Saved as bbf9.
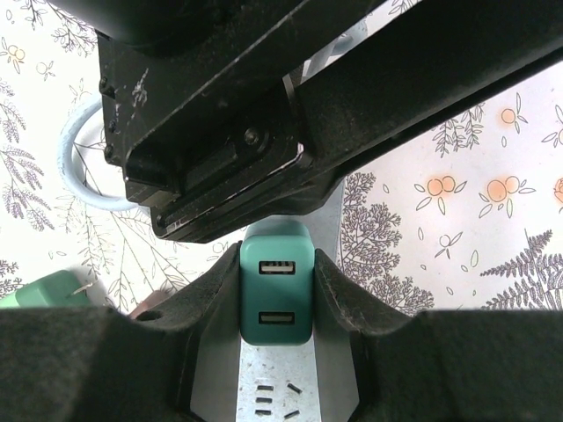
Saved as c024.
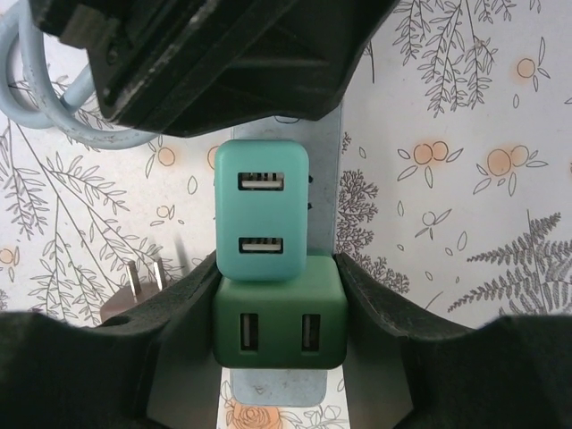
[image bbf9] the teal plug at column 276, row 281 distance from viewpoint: 4.6 in.
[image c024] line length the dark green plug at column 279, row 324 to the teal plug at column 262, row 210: 1.3 in.
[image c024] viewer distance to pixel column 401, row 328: 2.8 in.
